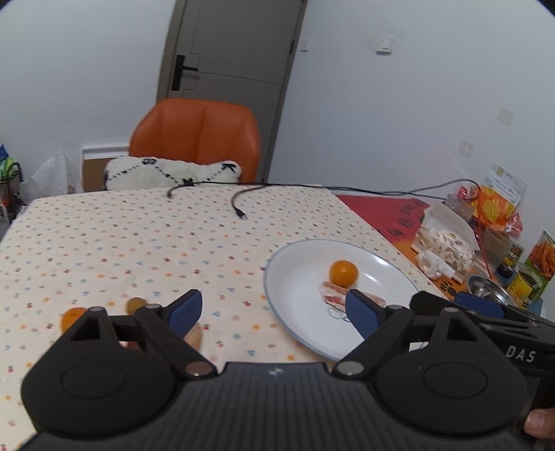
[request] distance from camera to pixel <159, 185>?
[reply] 759 millimeters
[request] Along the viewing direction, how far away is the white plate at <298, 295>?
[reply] 305 millimeters
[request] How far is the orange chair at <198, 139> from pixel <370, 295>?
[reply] 817 millimeters
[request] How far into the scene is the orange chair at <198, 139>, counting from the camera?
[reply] 881 millimeters
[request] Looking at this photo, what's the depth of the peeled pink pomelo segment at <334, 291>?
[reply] 301 millimeters
